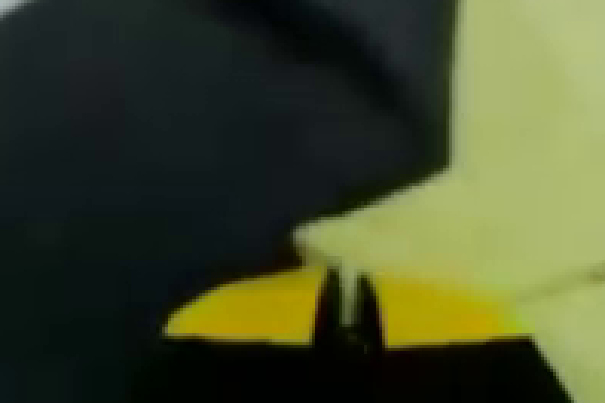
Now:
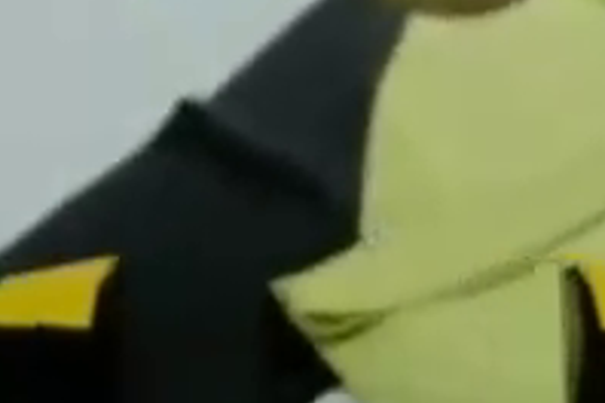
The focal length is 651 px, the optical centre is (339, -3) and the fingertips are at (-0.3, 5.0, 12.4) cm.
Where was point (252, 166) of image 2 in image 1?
[269, 4]
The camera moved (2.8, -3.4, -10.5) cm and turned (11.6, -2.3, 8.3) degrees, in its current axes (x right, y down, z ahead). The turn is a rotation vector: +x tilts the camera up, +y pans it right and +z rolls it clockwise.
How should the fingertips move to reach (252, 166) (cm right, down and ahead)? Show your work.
Same point in image 1: (269, 4)
Lens distortion: small
Without the rotation = (269, 4) rotated by (-11.6, 2.3, -8.3) degrees = (305, 146)
Disparity in x = 305 − 252 = 53 px
Pixels from centre = 305 − 339 = -34 px
Depth = (focal length × move right − pixels from centre × move ahead) ÷ disparity = (651 × 2.8 − (-34) × (-10.5)) ÷ 53 = (1822.8 − 357) ÷ 53 = 1465.8 ÷ 53 = 27.7 cm
Right of the camera ≈ -3.8 cm
Down from the camera ≈ 7.5 cm
From the fingertips = (right, down, depth) − fingertips = (-3.8, 7.5, 27.7) − (-0.3, 5.0, 12.4) = (-3.5, 2.5, 15.3) cm
Would closing now pinch that exact spot? no
